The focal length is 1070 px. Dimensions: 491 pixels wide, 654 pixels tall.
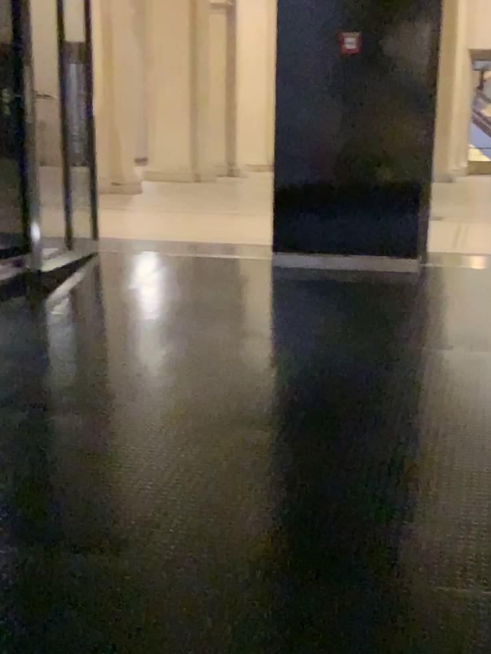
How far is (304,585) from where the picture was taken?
283cm

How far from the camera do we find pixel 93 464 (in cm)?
363

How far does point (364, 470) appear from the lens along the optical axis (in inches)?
142

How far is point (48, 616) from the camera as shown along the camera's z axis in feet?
8.77

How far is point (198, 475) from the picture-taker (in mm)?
3567

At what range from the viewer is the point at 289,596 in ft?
9.10
